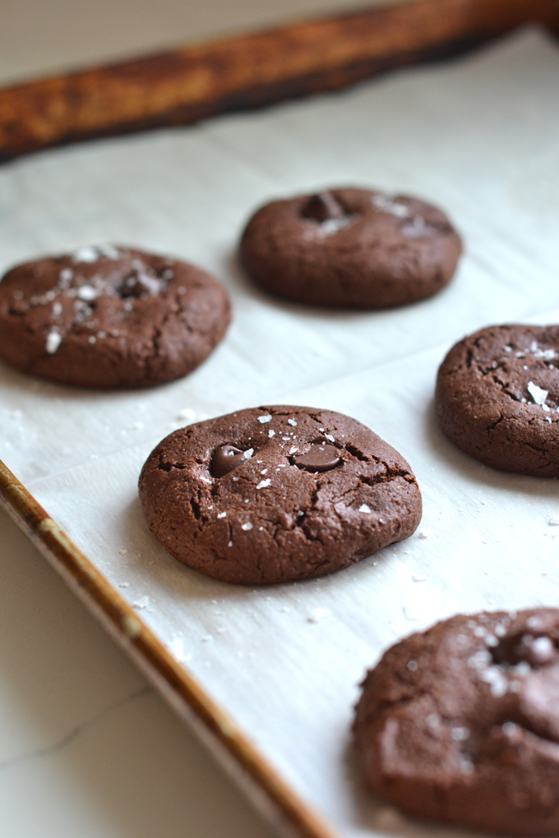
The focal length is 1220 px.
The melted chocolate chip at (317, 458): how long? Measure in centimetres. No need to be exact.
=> roughly 1 cm
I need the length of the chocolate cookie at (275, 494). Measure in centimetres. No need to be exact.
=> roughly 6 cm
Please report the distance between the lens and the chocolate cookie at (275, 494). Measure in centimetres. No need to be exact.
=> roughly 27 cm
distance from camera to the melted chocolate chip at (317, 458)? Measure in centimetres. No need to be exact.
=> roughly 28 cm
